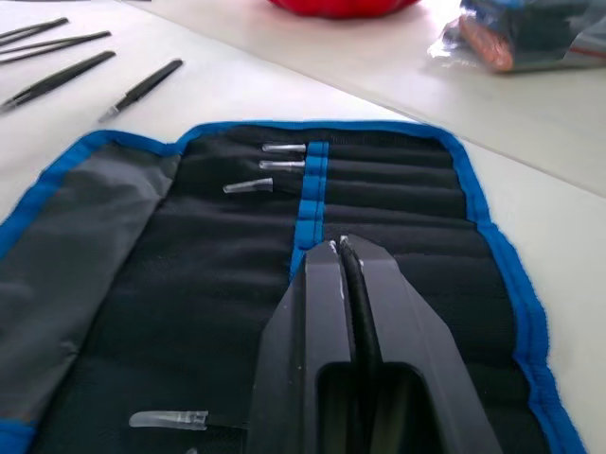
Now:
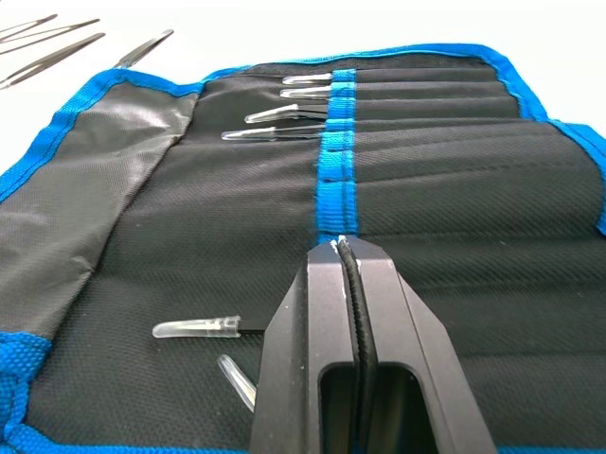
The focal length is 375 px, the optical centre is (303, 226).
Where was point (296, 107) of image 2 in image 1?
[273, 181]
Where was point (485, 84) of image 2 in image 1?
[440, 172]
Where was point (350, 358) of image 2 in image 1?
on the gripper
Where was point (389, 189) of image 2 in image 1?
hidden
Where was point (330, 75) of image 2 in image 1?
[306, 147]
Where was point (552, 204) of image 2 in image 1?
[474, 314]
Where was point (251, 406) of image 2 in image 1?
out of view
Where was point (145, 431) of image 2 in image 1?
out of view
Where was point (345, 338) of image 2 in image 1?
on the gripper
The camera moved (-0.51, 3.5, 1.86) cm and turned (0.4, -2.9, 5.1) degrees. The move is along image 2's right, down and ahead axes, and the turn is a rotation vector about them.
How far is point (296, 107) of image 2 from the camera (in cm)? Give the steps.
Match in image 1: (273, 181)
Lens distortion: small
Without the rotation = (273, 181) rotated by (-0.4, 2.9, -5.1) degrees = (288, 186)
Shift in y = 186 - 107 = 79 px
Pixels from centre = 186 - 226 = -40 px
Depth = (focal length × move down - pixels from centre × move ahead) / shift = (375 × 3.5 - (-40) × 1.86) / 79 = (1312.5 - (-74.4)) / 79 = 1386.9 / 79 = 17.6 cm
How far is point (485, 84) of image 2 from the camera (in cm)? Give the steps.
Match in image 1: (440, 172)
Lens distortion: small
Without the rotation = (440, 172) rotated by (-0.4, 2.9, -5.1) degrees = (456, 161)
Shift in y = 161 - 84 = 77 px
Pixels from centre = 161 - 226 = -65 px
Depth = (focal length × move down - pixels from centre × move ahead) / shift = (375 × 3.5 - (-65) × 1.86) / 77 = (1312.5 - (-120.9)) / 77 = 1433.4 / 77 = 18.6 cm
